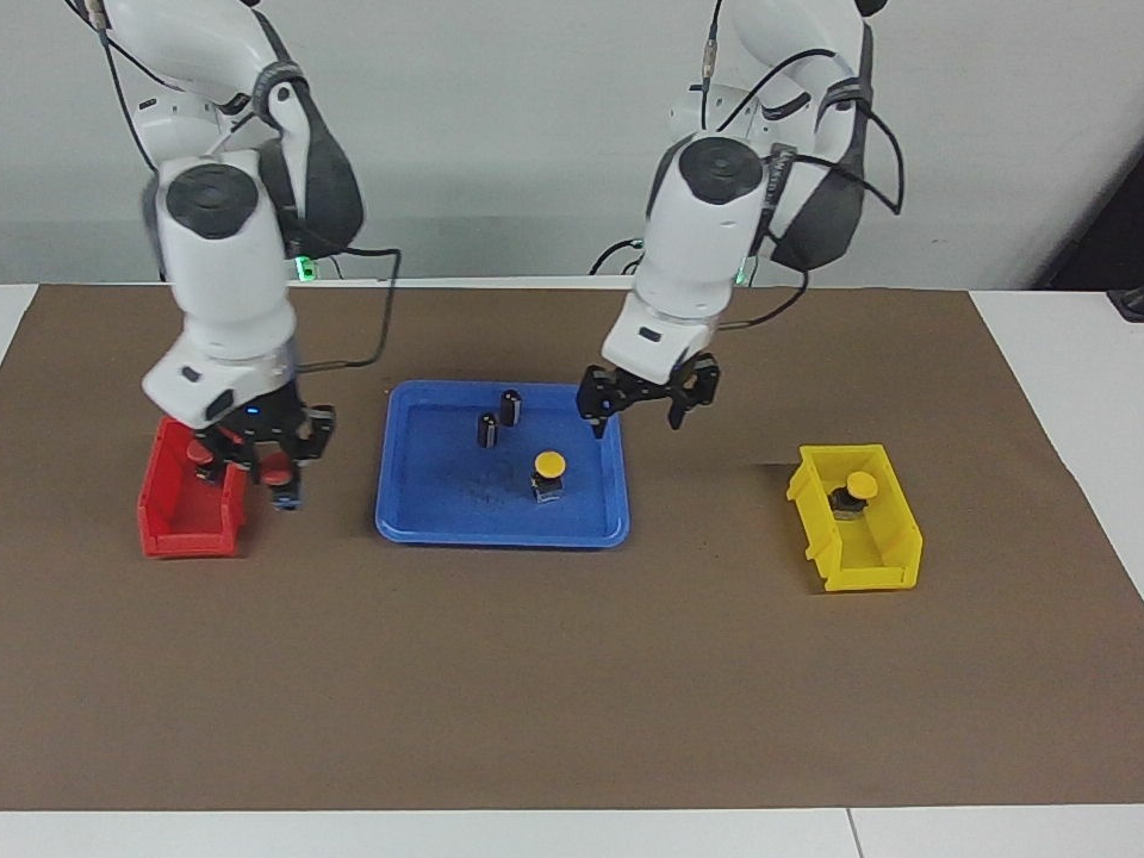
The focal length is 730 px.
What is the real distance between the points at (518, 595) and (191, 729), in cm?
40.9
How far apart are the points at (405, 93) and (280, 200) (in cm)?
114.9
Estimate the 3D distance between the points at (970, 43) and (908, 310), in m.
0.779
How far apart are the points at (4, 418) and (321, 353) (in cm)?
46.5
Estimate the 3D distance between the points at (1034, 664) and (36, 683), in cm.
119.0
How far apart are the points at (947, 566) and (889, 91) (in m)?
1.215
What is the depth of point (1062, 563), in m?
0.971
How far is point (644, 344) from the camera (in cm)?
66.0
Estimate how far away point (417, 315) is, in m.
1.204
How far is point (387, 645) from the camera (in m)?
0.886
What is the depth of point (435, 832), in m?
0.769
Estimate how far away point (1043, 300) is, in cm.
126.3
